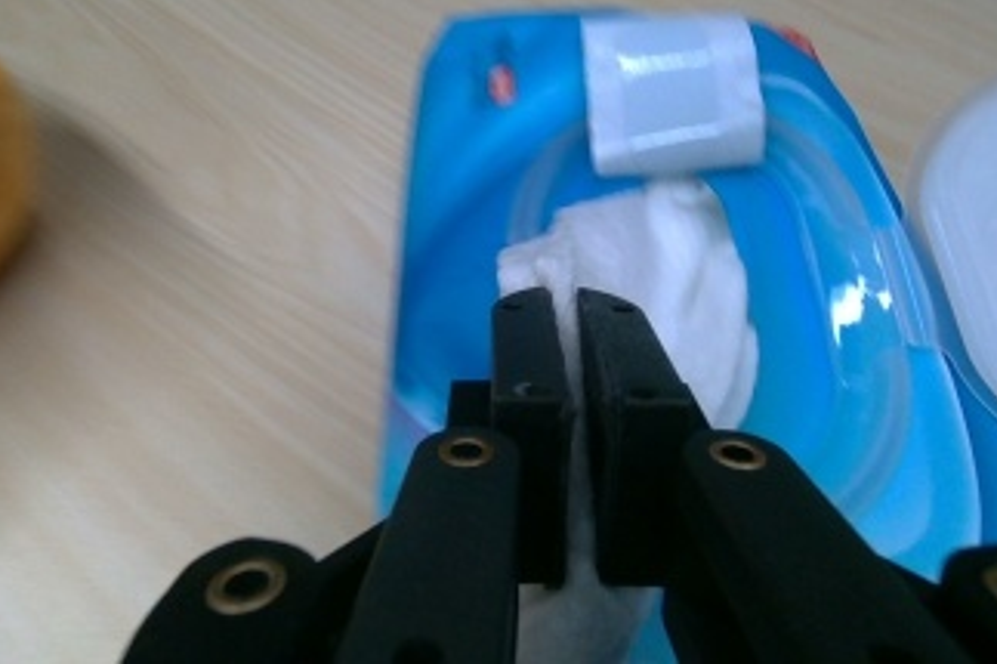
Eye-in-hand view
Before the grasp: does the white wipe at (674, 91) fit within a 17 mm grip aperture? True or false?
False.
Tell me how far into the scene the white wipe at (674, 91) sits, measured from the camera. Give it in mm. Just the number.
148
